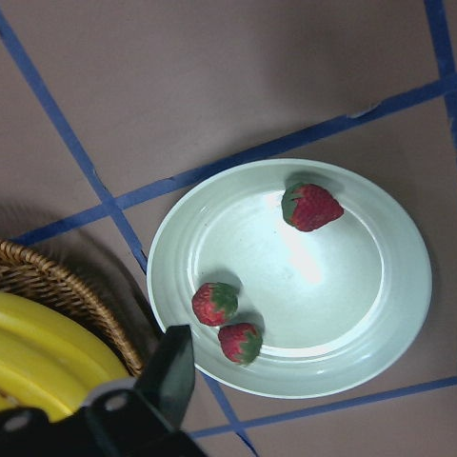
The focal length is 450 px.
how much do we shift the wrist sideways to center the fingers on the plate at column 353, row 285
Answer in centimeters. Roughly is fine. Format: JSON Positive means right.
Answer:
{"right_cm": 3}
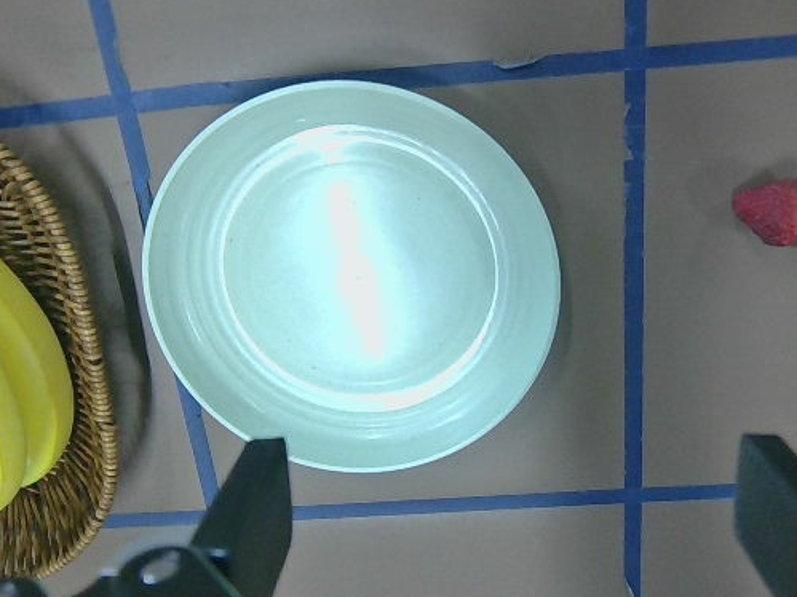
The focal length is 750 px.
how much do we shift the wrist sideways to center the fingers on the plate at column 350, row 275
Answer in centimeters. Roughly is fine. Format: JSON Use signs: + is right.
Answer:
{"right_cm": -7}
